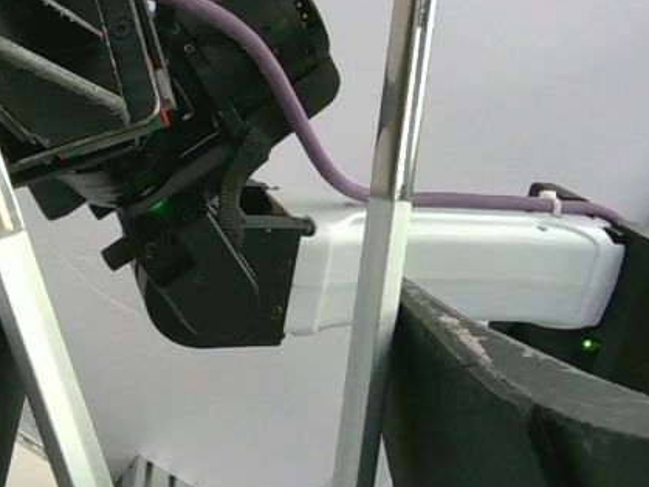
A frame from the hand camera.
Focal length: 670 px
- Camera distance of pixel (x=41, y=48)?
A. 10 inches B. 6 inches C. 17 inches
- B.
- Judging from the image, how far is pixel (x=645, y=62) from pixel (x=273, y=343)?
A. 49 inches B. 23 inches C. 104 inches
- B.
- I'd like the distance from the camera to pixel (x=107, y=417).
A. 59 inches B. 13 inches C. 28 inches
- C.
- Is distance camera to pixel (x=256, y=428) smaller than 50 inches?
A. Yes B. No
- A.
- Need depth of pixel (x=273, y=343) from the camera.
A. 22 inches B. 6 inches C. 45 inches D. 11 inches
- D.
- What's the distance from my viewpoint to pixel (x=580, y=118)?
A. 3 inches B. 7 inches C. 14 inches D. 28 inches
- D.
